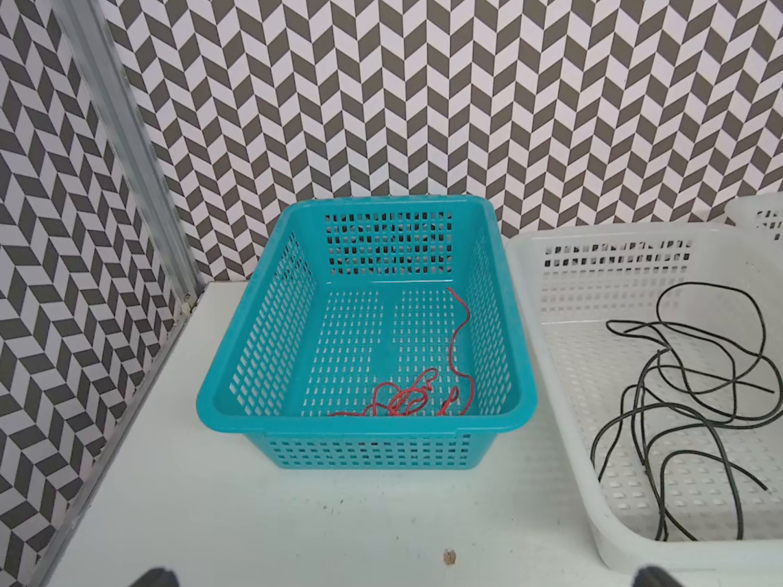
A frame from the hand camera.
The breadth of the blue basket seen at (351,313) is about 25.7cm.
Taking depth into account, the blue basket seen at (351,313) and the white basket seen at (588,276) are 29.9cm apart.
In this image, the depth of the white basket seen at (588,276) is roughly 56.4cm.
